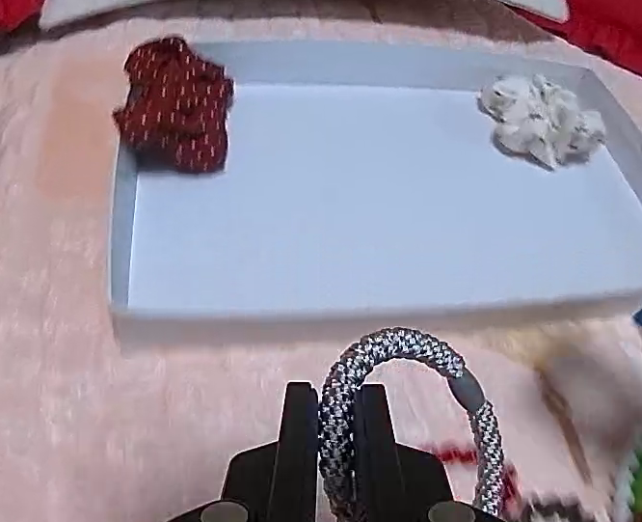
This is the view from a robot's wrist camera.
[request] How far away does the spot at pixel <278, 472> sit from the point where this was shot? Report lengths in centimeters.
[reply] Around 9.0 centimeters.
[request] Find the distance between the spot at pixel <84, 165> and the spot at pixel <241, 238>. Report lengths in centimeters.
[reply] ~10.6 centimeters
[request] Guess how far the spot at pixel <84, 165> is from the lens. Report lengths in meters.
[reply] Approximately 0.320 meters.
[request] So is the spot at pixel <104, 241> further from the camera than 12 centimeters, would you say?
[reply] Yes.
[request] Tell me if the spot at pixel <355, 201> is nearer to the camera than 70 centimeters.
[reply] Yes.
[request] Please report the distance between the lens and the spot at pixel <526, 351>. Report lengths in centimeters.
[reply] I'd say 28.1 centimeters.
